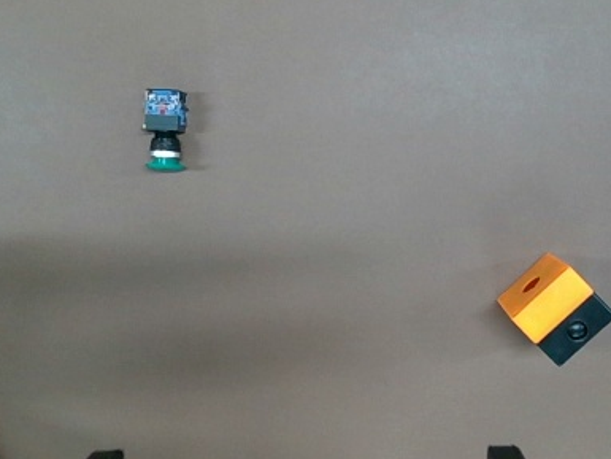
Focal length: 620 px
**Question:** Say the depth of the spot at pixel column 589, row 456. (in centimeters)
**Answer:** 64.5 centimeters

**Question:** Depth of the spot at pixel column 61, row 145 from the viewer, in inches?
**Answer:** 25.8 inches

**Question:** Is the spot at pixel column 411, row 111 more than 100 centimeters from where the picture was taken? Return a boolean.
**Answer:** False

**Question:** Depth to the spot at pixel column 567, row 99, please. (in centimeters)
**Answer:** 59.0 centimeters

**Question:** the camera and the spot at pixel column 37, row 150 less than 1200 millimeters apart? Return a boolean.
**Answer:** True

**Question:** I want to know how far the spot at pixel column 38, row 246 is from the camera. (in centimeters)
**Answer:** 67.7 centimeters

